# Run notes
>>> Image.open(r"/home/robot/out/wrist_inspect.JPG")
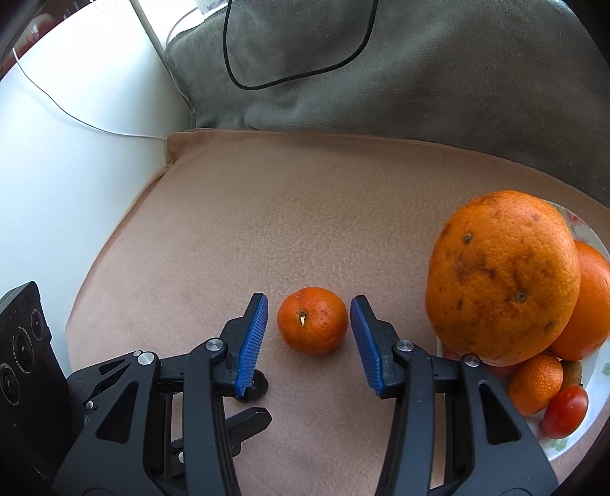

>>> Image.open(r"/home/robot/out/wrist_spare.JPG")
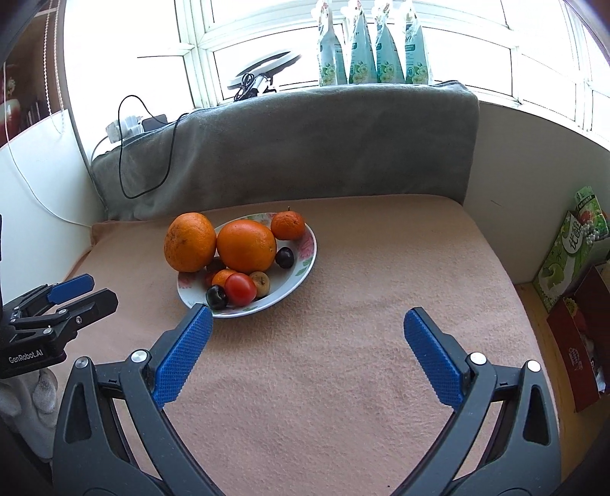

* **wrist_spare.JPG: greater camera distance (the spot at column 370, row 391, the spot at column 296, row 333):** The spot at column 296, row 333.
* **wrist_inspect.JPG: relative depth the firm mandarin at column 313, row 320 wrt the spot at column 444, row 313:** 1.7 inches.
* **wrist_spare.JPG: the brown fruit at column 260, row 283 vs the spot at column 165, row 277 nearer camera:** The brown fruit at column 260, row 283.
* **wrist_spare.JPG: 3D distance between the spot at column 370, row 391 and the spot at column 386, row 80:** 20.4 inches.
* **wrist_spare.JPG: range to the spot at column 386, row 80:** 15.0 inches.
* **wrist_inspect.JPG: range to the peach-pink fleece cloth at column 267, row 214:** 8.3 inches.
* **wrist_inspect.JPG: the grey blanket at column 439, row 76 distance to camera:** 4.7 inches.
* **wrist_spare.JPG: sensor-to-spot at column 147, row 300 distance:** 10.7 inches.
